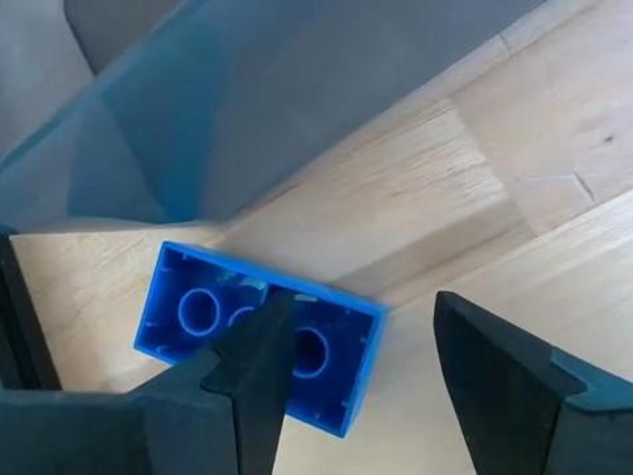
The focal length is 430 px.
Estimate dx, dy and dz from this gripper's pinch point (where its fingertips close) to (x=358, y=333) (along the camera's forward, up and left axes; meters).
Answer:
(0.023, -0.010, -0.002)

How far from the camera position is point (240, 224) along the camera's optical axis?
0.156 meters

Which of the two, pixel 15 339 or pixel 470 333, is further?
pixel 15 339

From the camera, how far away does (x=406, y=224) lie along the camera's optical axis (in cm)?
14.3

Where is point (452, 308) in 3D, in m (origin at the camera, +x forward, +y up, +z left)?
(0.093, -0.016, -0.030)

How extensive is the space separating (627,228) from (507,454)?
9.1 centimetres

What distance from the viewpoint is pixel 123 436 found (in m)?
0.036

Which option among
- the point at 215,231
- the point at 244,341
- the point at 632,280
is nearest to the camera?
the point at 244,341

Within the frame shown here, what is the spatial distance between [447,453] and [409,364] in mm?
30

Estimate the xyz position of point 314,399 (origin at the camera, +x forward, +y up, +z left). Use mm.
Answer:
(127, -48, 1)

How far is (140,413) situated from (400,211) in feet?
0.386

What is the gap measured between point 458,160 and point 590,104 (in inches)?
1.70

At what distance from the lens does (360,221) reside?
147mm

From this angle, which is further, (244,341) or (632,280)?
(632,280)

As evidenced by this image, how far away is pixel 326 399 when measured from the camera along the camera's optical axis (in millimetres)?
128

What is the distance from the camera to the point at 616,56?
131 mm

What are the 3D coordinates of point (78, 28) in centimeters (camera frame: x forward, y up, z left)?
(17.1, 8.4, 9.6)

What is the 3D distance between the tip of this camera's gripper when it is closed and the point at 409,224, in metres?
0.046

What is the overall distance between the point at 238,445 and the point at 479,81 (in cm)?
13.1

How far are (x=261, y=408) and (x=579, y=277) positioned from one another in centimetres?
10.5

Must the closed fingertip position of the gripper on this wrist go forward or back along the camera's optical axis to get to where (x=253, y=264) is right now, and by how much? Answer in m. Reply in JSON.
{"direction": "forward", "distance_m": 0.036}

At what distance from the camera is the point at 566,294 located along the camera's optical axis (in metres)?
0.128

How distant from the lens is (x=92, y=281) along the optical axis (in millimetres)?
169

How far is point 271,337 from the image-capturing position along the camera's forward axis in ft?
0.266

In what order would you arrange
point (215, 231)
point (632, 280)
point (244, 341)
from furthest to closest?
point (215, 231) > point (632, 280) > point (244, 341)

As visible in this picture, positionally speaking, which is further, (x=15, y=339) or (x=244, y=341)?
(x=15, y=339)

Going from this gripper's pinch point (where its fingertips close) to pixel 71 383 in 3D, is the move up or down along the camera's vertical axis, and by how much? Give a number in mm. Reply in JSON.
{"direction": "down", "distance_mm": 37}
